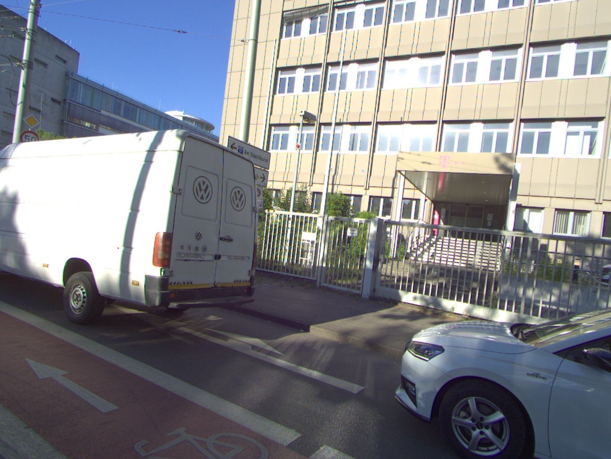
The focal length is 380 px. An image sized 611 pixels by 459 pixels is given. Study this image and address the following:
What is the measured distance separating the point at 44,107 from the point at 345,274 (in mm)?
63438

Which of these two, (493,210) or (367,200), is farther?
(367,200)

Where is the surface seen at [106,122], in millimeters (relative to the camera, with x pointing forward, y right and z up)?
(66130, -34134, 17702)

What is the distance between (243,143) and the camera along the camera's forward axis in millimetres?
10502

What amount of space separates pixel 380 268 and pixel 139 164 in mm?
6452

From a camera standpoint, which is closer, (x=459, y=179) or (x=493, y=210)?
(x=459, y=179)

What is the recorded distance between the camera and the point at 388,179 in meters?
27.1

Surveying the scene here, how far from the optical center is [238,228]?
5.58m

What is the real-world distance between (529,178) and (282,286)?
20.0 metres

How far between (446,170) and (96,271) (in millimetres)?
14313

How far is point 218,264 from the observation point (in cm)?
523

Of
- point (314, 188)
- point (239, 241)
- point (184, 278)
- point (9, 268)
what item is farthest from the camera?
point (314, 188)

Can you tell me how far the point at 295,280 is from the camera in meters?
10.9

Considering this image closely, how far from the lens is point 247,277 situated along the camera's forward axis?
579 cm

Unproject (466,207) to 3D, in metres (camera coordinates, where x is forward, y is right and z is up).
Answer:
(25.09, 10.80, 1.37)

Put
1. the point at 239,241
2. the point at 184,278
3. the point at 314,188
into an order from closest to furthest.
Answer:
the point at 184,278
the point at 239,241
the point at 314,188

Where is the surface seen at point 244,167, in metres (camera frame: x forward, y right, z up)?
(5.72, -0.92, 0.89)

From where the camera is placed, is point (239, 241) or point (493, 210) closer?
point (239, 241)

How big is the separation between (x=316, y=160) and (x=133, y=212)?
85.3 feet

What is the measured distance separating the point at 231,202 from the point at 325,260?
5421mm

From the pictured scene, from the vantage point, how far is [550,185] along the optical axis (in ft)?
74.0

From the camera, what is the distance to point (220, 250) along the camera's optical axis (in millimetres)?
5245

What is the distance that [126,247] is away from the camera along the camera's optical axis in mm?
4690
